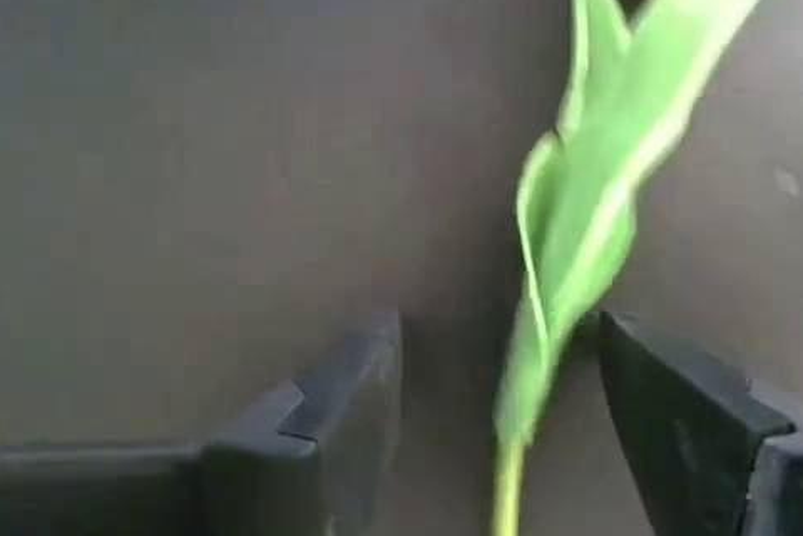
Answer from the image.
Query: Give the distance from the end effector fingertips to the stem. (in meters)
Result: Around 0.030 meters.
